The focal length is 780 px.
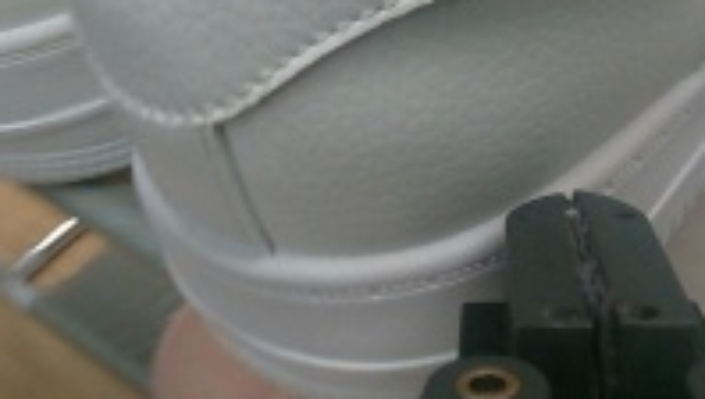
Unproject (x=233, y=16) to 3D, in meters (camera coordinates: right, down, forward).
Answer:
(-0.015, -0.024, 0.106)

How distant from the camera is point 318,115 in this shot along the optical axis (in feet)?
0.363

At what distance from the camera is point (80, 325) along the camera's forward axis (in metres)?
0.406

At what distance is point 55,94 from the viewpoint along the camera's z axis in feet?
0.547

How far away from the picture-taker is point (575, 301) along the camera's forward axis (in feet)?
0.263

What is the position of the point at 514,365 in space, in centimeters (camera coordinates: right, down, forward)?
(1.6, 1.6, 7.3)

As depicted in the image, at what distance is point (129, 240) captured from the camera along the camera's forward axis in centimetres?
17.6

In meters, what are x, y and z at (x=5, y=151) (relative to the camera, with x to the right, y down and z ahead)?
(-0.070, -0.010, 0.176)

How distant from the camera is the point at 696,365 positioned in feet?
0.228

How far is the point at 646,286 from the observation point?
8.1cm

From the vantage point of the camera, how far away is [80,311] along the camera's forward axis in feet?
1.352

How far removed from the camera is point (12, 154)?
0.176 meters
